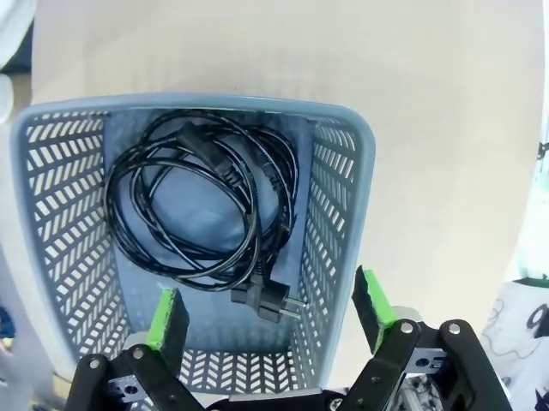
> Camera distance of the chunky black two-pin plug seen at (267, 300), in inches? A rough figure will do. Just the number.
11
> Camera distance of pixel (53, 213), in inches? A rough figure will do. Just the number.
8
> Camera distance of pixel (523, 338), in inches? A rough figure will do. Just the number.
65
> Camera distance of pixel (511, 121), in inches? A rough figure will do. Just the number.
11
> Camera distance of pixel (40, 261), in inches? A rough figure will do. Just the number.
7
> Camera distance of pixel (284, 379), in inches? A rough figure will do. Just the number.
13
